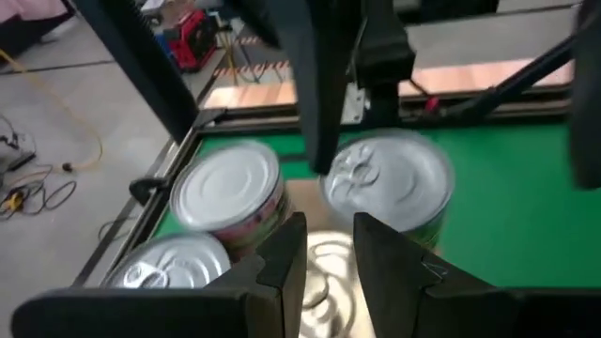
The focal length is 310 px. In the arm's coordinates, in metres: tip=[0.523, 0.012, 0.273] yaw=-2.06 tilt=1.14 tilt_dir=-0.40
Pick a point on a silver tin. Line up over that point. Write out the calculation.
Silver tin: at (180, 261)
Going straight down, the gripper lands: below the picture
Gap right in the picture ≈ -0.101 m
Gap up in the picture ≈ 0.030 m
Picture right, in the arm's axes = (cos(yaw), sin(yaw)) = (cos(-2.06), sin(-2.06)) = (-0.470, -0.883)
Picture up, in the arm's axes = (-sin(yaw), cos(yaw)) = (0.883, -0.470)
Move = gap right * picture right + gap up * picture up = -0.101 * (-0.470, -0.883) + 0.030 * (0.883, -0.470) = (0.074, 0.075) m
New position = tip + move = (0.523, 0.012) + (0.074, 0.075) = (0.597, 0.087) m
Length of the move = sqrt(0.074^2 + 0.075^2) = 0.105 m
Lined up already (within 0.02 m)? 0.105 >= 0.02, so no
